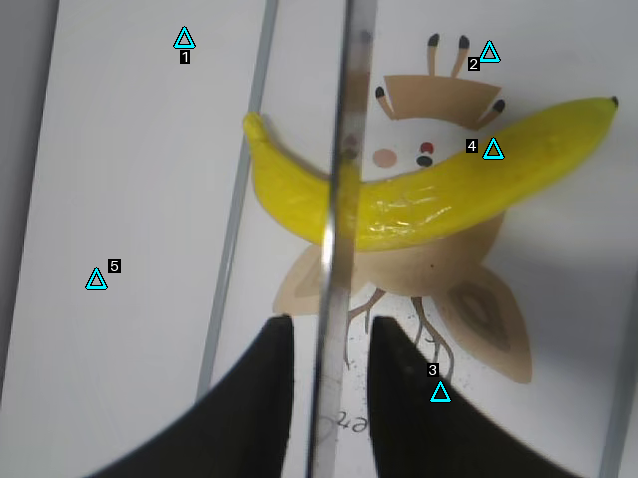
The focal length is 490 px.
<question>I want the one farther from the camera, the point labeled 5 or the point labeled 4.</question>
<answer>point labeled 5</answer>
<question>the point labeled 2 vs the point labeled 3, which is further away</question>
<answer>point labeled 2</answer>
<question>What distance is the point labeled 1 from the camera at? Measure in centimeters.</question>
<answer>31.8</answer>
